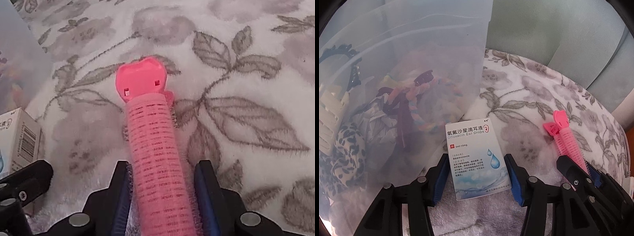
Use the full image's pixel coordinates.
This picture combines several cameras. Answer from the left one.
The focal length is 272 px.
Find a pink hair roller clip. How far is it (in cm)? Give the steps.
Pixel: (159, 170)
Opposite edges: (132, 172), (184, 162)
Apparent span = sqrt((184 - 132)^2 + (172 - 162)^2) = 53 px
Physical span ≈ 2.3 cm
Distance = focal length * physical span / apparent span = 272 * 2.3 / 53 = 11.8 cm
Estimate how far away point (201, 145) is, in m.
0.133
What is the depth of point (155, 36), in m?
0.203
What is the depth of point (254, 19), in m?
0.178
